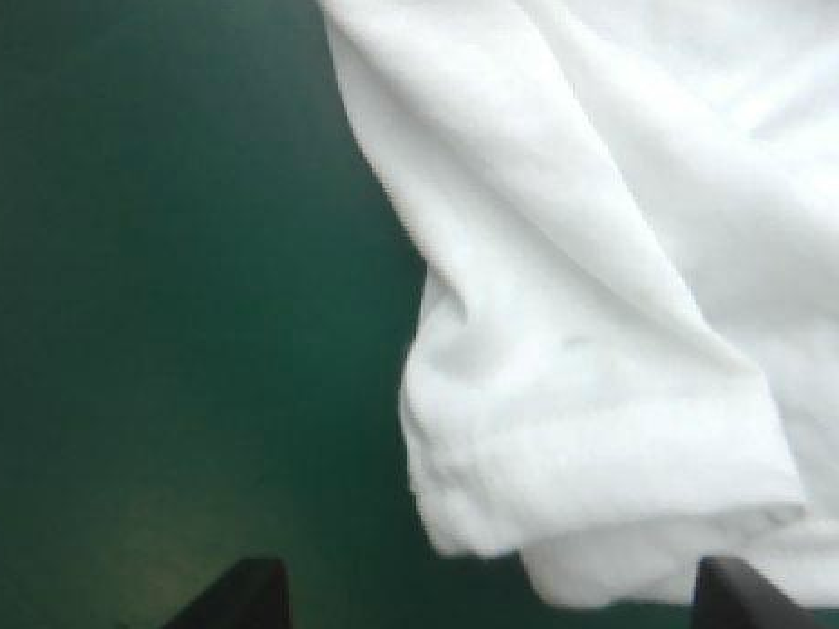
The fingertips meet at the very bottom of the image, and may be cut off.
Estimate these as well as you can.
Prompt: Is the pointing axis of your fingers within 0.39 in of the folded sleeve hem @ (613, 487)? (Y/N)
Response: N

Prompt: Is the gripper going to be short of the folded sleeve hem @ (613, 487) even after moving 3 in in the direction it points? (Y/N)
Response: N

